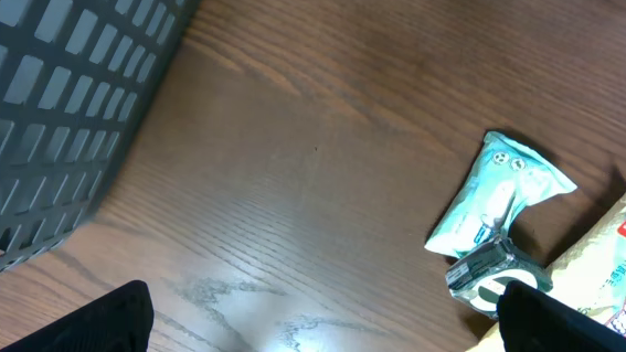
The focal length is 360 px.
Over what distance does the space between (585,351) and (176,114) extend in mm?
346

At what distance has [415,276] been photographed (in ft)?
1.12

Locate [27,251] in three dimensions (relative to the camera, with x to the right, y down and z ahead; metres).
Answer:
(-0.206, 0.054, 0.261)

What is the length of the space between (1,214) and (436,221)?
32.5cm

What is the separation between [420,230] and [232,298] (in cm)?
19.2

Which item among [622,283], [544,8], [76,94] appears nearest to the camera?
[76,94]

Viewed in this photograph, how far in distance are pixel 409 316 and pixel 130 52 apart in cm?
32.7

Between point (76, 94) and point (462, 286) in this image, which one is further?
point (462, 286)

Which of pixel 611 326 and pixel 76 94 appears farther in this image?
pixel 611 326

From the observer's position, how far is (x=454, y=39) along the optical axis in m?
0.33

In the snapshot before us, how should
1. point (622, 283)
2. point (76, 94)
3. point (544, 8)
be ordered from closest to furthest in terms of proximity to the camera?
point (76, 94) → point (622, 283) → point (544, 8)

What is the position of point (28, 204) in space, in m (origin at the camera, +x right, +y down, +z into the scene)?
(-0.182, 0.018, 0.231)

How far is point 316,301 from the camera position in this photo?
0.34 metres

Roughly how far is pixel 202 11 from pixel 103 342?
0.33 m

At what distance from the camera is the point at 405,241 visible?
1.114 feet

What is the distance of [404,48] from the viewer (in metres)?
0.34

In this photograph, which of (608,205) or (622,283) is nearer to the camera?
(622,283)

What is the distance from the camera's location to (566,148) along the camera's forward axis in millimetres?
331

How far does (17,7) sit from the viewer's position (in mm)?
154

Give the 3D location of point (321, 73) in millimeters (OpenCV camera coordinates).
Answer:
(9, -97, 338)

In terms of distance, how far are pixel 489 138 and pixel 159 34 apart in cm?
29.8

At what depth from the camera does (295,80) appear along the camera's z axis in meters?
0.34

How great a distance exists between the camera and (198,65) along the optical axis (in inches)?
13.48
